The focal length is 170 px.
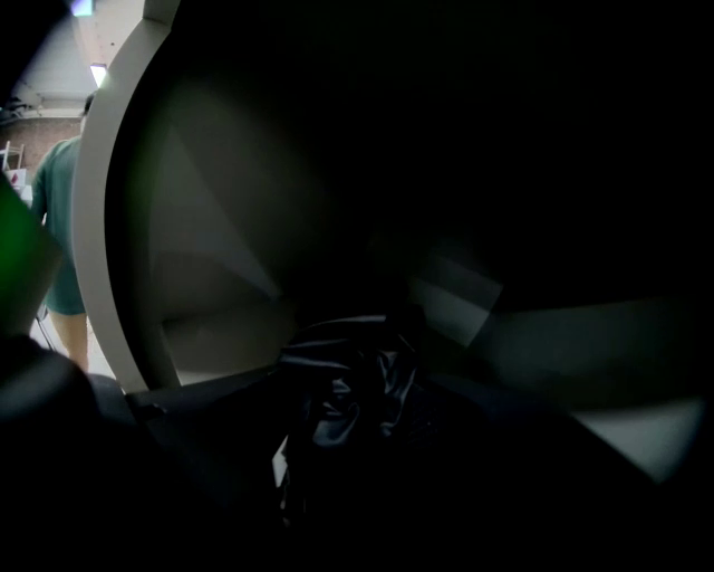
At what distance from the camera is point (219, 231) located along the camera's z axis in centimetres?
10.6

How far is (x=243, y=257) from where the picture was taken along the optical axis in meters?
0.135

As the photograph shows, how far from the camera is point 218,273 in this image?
123 mm

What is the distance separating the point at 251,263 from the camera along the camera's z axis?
144 millimetres
